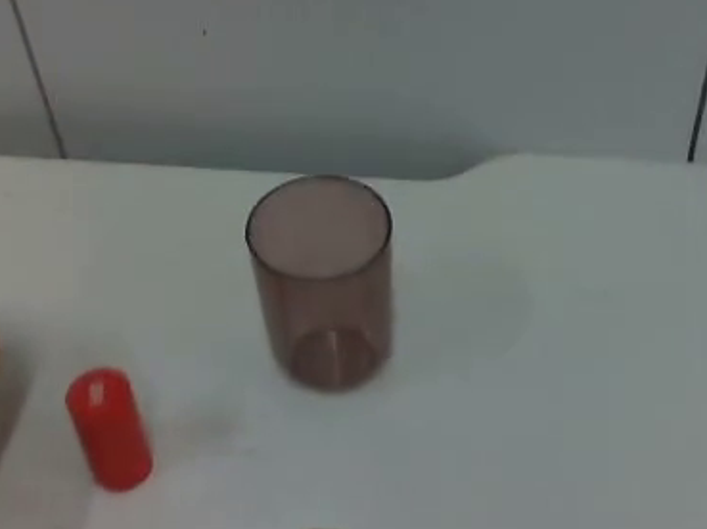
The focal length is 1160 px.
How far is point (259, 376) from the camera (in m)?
0.617
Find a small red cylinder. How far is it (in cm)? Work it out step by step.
Pixel: (100, 401)
Endpoints: (80, 440), (140, 420)
Apparent size = sqrt((140 - 80)^2 + (440 - 420)^2) = 63 px
Real size ≈ 2.8 cm
Distance from the camera = focal length * real size / apparent size = 1160 * 2.8 / 63 = 51.6 cm
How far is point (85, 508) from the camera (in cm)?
56.4
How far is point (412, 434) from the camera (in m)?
0.589
